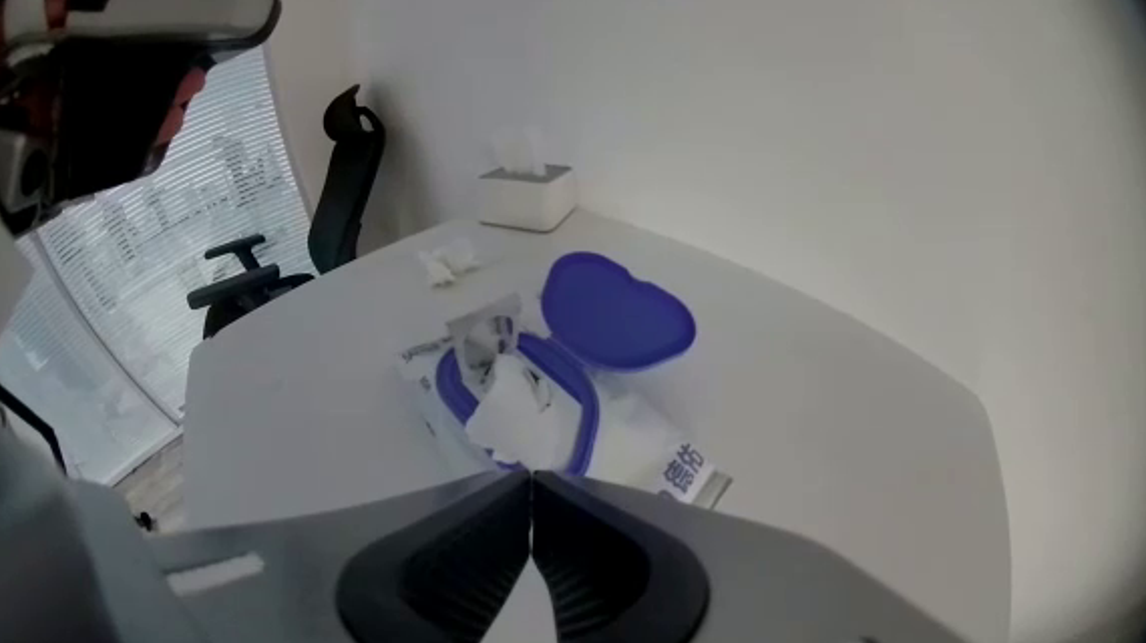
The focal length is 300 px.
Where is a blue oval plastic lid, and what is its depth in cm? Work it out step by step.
Location: (616, 322)
Endpoints: (547, 282), (675, 355)
Size in pixels = sqrt((675 - 547)^2 + (355 - 282)^2) = 147 px
Physical size ≈ 9.5 cm
Distance from the camera = focal length * physical size / size in pixels = 300 * 9.5 / 147 = 19.4 cm
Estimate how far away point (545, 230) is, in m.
0.417
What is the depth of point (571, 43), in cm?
33.7
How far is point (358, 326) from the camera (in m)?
0.263
